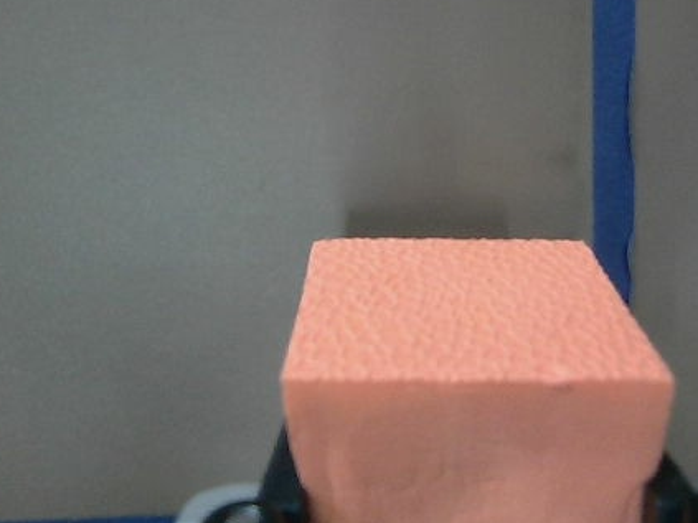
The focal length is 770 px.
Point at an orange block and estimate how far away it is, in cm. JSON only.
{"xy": [481, 391], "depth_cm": 11.5}
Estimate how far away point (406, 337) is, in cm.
12.6
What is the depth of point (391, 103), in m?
0.179
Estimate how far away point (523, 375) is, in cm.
11.6
